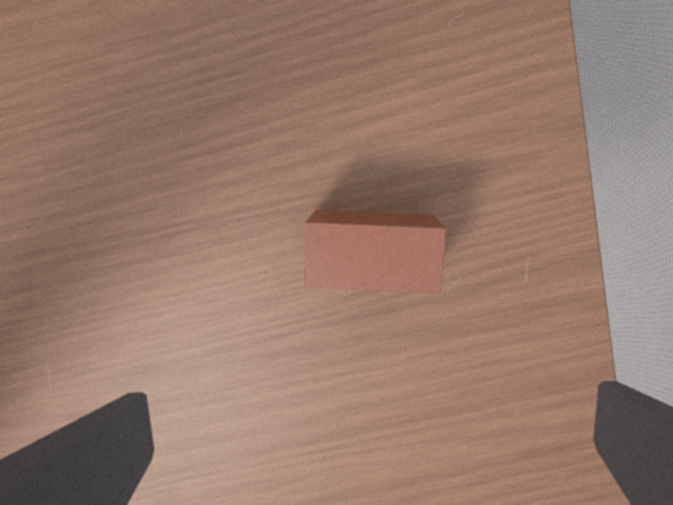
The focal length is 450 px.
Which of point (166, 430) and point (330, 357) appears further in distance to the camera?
point (166, 430)

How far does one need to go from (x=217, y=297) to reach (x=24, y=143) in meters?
0.159

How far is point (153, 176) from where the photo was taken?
1.011 feet

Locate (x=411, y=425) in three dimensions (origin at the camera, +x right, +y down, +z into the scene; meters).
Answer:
(0.057, 0.130, 0.337)

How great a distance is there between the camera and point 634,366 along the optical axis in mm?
1183

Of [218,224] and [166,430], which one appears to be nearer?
[218,224]

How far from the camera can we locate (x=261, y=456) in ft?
1.154

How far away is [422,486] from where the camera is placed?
34.8 centimetres

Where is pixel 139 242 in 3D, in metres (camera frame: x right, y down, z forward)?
(-0.135, -0.007, 0.320)

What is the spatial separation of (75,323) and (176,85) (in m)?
0.184

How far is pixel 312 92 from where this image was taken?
0.945 ft

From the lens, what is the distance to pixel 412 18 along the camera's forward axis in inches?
10.78

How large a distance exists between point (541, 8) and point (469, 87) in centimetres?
6.1

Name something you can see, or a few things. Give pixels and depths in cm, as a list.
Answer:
- block [374,251]: 25.6 cm

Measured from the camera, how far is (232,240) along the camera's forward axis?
314mm

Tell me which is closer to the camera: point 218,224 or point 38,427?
point 218,224

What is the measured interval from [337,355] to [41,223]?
0.730ft

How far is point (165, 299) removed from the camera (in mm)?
328
